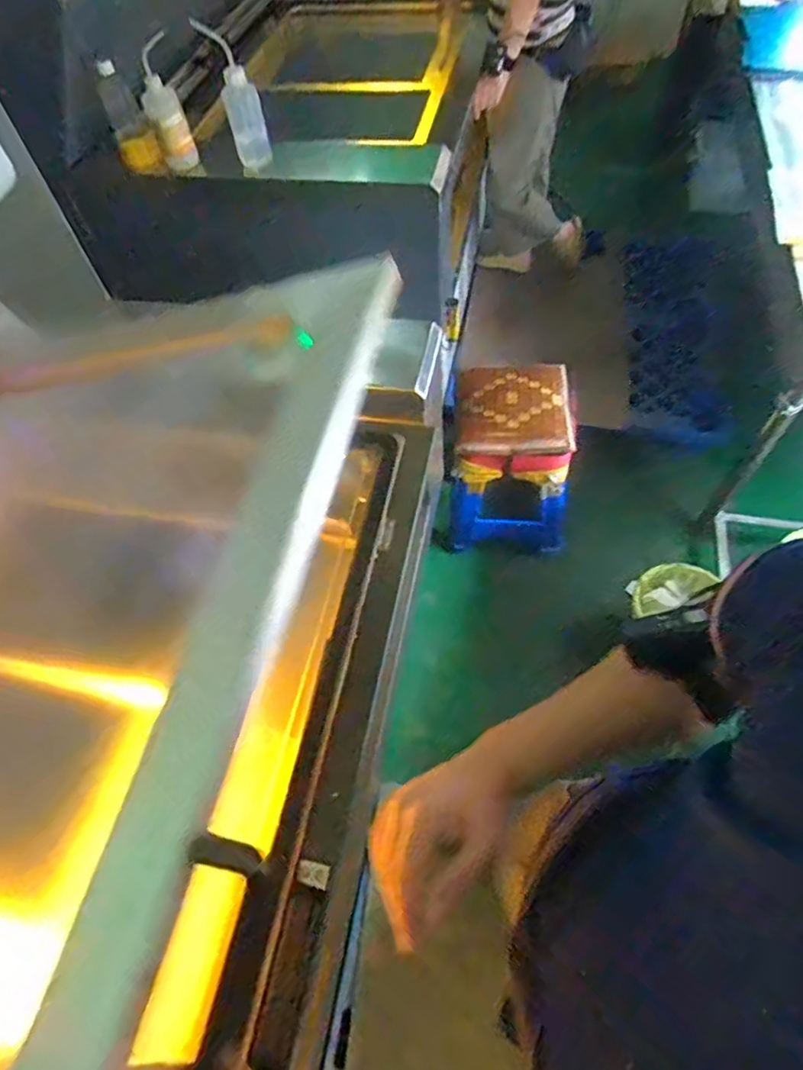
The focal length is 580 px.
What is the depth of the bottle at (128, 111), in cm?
130.7
